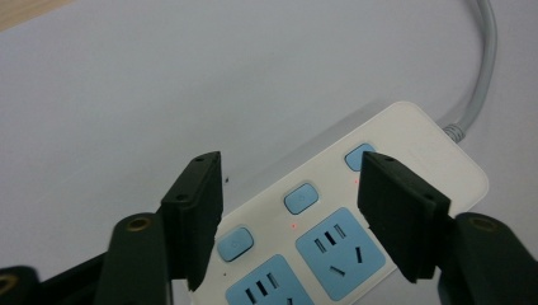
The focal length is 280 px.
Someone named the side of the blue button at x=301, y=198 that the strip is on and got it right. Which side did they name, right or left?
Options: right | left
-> right
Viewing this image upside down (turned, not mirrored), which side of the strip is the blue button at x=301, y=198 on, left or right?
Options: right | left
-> right
